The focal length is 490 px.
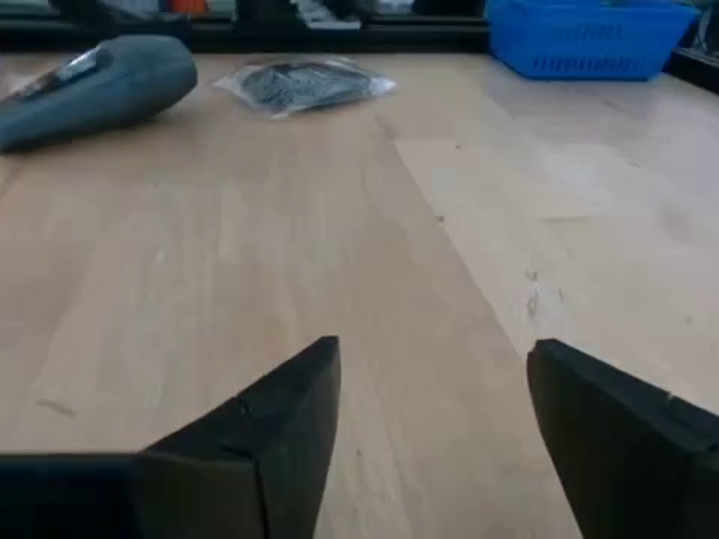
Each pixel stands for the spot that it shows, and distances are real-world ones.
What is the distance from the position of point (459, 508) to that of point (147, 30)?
1.459 ft

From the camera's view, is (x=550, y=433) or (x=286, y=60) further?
(x=286, y=60)

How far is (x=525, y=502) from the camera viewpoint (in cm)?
11.2

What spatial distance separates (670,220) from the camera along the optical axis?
22.1 cm

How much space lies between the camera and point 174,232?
0.669 ft

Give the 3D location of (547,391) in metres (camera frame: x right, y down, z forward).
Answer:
(0.037, 0.024, 0.094)

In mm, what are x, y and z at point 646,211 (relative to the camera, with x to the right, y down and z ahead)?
(139, -28, 228)

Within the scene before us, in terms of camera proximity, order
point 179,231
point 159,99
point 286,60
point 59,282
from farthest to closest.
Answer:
point 286,60 > point 159,99 > point 179,231 > point 59,282

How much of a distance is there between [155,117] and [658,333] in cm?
29.4

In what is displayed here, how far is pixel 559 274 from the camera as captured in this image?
0.607ft

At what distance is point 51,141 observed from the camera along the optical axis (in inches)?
10.53

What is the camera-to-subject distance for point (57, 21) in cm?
40.6

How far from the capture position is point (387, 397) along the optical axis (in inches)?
5.39

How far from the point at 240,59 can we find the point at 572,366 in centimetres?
41.6

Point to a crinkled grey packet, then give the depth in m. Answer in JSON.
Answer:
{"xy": [301, 81], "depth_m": 0.345}

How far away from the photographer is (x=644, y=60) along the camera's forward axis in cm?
40.2

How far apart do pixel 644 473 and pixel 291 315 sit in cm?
11.8

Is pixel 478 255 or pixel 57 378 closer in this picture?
pixel 57 378
